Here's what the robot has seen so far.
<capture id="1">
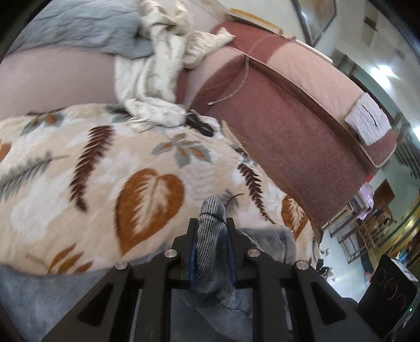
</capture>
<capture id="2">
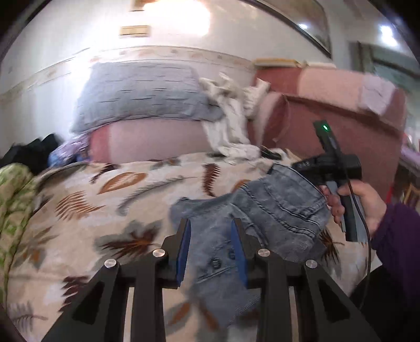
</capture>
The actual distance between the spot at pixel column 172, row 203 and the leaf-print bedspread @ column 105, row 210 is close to 17.1cm.
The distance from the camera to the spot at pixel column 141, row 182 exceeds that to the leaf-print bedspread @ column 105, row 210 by 13.9cm.
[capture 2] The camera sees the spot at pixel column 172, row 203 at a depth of 37.8cm.
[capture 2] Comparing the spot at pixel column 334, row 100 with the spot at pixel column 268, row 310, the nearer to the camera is the spot at pixel column 268, row 310.
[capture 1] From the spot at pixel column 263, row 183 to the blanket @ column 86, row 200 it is 43.6cm.
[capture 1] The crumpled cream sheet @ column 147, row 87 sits 37.5cm from the camera.
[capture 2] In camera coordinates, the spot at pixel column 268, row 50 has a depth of 88.8cm.
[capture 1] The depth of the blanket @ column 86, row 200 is 18.4cm.
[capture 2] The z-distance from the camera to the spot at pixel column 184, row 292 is 18.4cm.
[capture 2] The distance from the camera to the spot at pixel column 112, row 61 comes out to 56.1cm.
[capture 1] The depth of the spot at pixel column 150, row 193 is 25.8cm.
